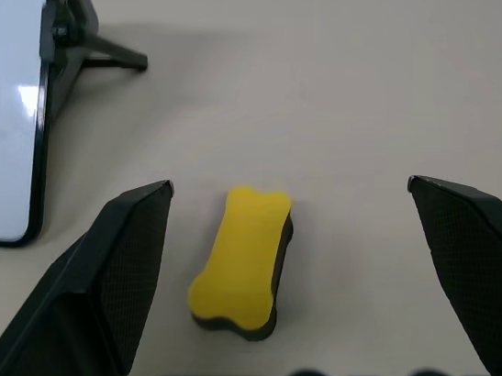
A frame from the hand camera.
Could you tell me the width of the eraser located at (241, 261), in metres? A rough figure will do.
0.03 m wide.
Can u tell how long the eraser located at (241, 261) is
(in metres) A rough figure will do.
Somewhere around 0.06 m.
